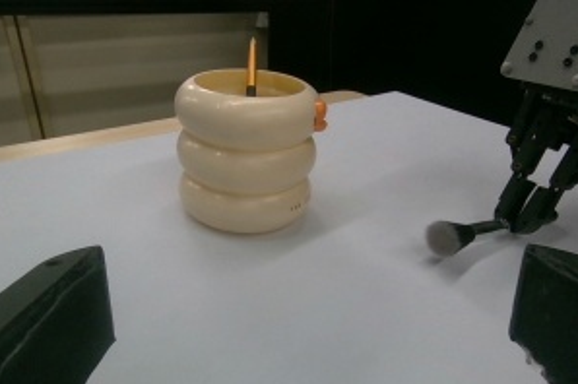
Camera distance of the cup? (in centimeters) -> 27
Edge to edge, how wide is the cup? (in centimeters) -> 10
